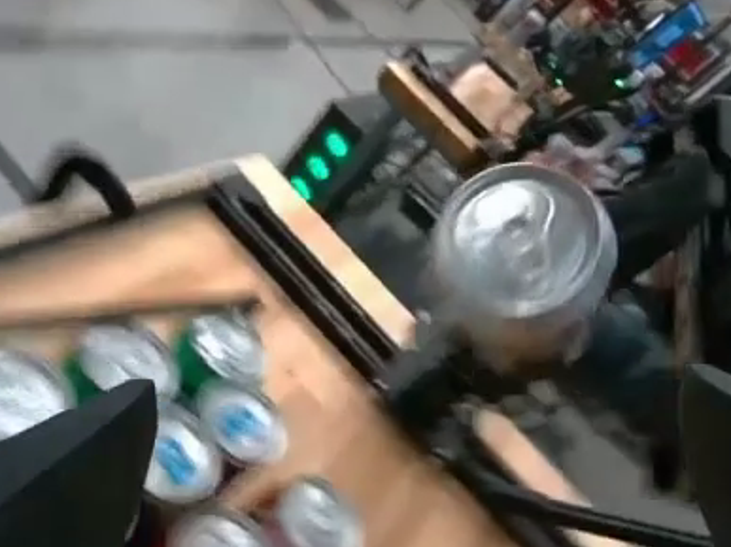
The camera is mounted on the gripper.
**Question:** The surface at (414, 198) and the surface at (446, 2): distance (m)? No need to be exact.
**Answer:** 3.5 m

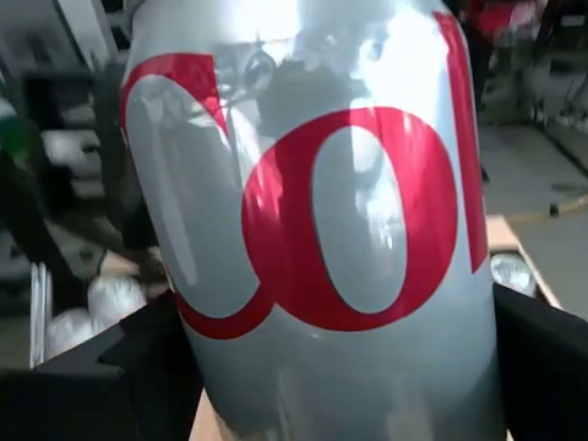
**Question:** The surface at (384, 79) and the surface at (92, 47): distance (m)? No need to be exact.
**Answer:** 3.4 m

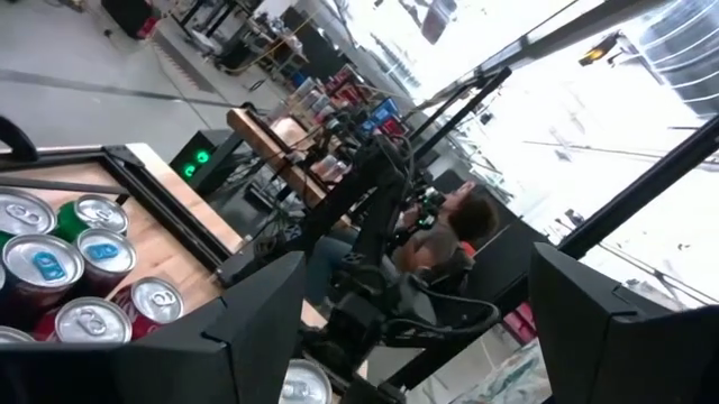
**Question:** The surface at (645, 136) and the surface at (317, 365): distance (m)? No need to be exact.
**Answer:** 4.1 m

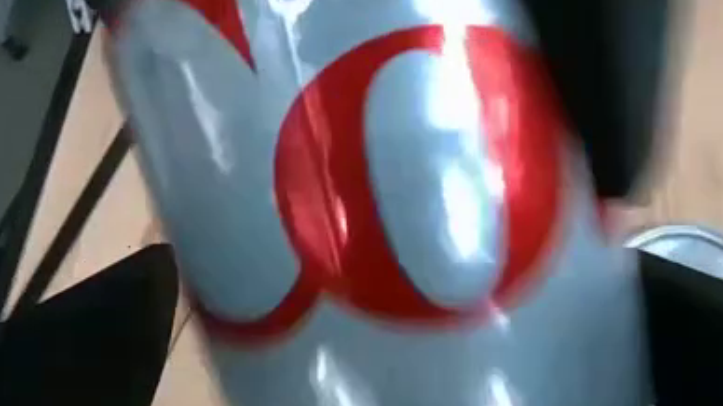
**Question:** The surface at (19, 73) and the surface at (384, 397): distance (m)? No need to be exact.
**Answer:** 1.9 m

